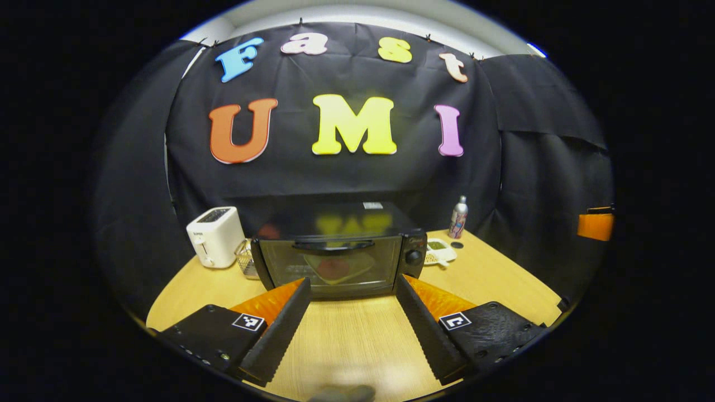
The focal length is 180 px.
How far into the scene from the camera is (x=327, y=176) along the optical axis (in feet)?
2.170

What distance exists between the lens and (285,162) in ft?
2.010

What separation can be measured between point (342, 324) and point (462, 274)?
363mm

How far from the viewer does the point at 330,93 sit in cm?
58.5

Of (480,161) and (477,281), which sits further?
(480,161)

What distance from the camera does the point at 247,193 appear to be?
0.601 meters

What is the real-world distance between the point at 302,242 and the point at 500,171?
1139 mm

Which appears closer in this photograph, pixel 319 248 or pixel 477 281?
pixel 319 248

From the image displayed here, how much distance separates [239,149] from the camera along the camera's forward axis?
1.815 ft

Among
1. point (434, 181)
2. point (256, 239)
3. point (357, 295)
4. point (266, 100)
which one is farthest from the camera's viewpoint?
point (434, 181)

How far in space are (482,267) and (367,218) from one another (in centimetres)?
42.5

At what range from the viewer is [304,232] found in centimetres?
30.9

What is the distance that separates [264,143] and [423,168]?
670mm

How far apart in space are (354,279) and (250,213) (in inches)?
20.64

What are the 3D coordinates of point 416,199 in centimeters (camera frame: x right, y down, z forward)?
(26.8, -3.3, 76.2)

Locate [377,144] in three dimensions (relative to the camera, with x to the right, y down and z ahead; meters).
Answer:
(0.086, -0.282, 0.681)

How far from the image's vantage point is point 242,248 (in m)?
0.424

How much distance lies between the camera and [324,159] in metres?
0.644

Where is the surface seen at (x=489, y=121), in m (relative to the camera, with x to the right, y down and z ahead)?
(0.791, -0.567, 0.719)

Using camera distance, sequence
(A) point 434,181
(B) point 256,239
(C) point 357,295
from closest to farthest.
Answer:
(B) point 256,239 < (C) point 357,295 < (A) point 434,181

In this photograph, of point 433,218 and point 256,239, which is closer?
point 256,239

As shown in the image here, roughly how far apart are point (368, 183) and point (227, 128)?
0.649 meters

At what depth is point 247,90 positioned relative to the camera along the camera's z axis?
488 mm
